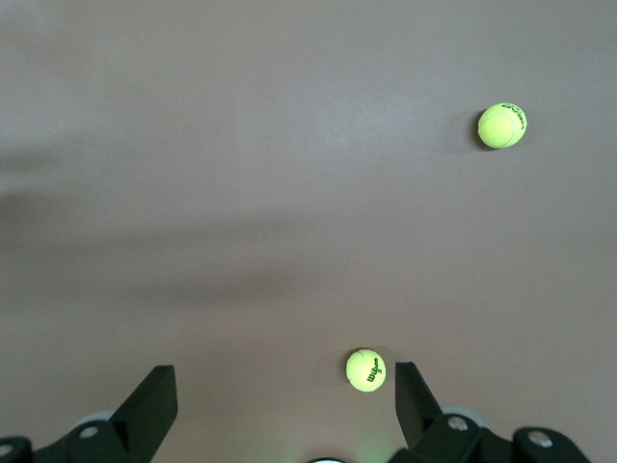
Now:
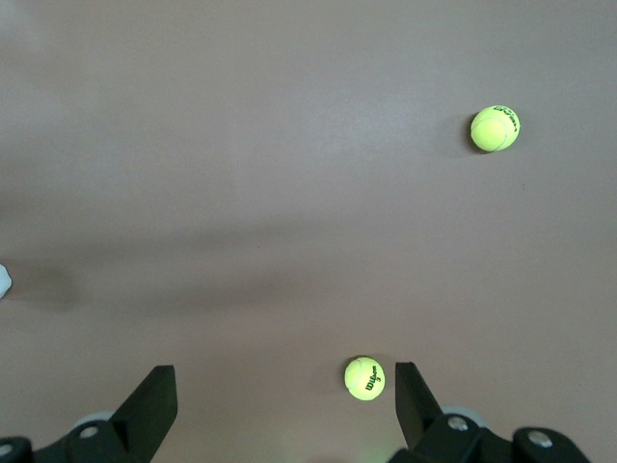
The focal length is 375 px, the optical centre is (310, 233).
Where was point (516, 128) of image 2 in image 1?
[523, 126]
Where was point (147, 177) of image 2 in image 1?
[154, 165]
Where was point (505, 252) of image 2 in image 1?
[507, 248]
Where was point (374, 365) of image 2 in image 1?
[376, 357]
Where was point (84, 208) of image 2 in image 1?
[88, 195]
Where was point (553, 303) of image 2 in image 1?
[552, 300]
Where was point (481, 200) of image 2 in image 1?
[485, 196]
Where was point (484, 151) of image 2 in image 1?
[490, 148]
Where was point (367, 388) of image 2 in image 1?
[369, 379]
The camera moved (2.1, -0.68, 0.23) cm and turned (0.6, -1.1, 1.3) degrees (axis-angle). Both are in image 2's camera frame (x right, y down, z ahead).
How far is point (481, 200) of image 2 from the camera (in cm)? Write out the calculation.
Match in image 1: (485, 196)
Lens distortion: small
With the camera's turn undone = (485, 196) rotated by (-0.6, 1.1, -1.3) degrees = (493, 196)
Disparity in x = 493 - 481 = 12 px
Pixels from centre = 493 - 310 = 183 px
Depth = (focal length * move right - pixels from centre * move ahead) / disparity = (375 * 2.1 - 183 * 0.23) / 12 = (787.5 - 42.09) / 12 = 745.41 / 12 = 62.1 cm
